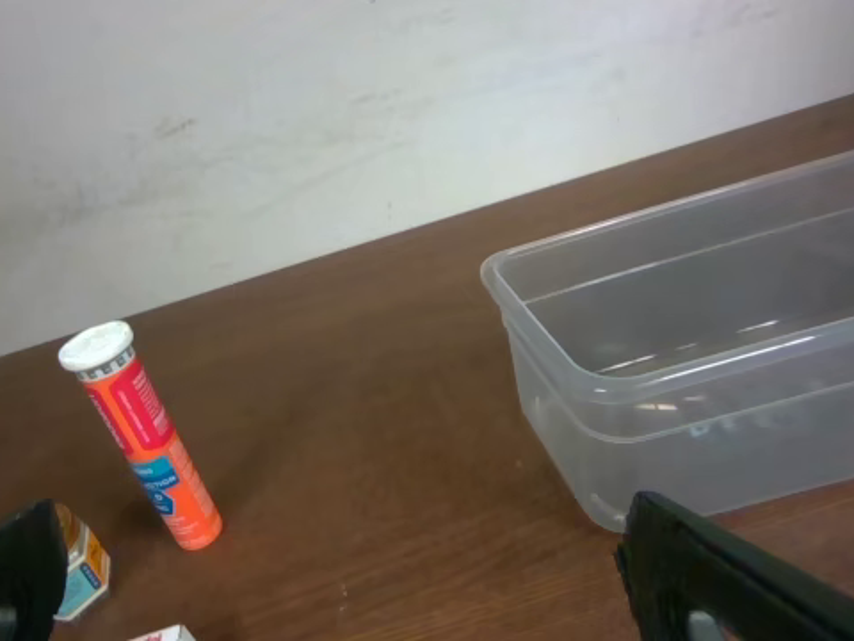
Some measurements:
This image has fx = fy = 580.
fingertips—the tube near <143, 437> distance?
About 8.3 in straight-line.
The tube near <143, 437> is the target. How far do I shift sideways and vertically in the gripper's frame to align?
The gripper should go 3.9 in left and 4.0 in down.
